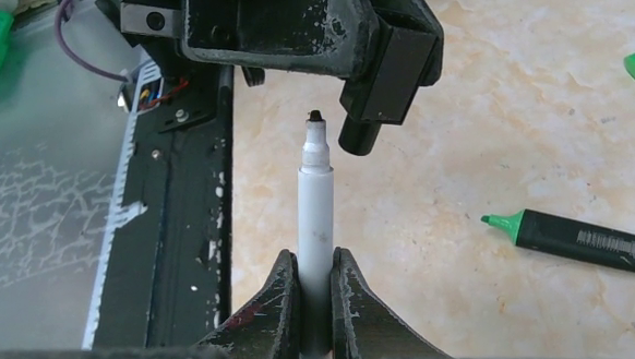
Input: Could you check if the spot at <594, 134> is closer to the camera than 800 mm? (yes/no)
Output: yes
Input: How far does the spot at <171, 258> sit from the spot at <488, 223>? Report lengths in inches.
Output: approx. 10.5 in
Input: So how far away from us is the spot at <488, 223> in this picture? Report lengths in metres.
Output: approx. 0.319 m
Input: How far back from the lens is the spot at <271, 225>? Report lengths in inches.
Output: approx. 15.8 in
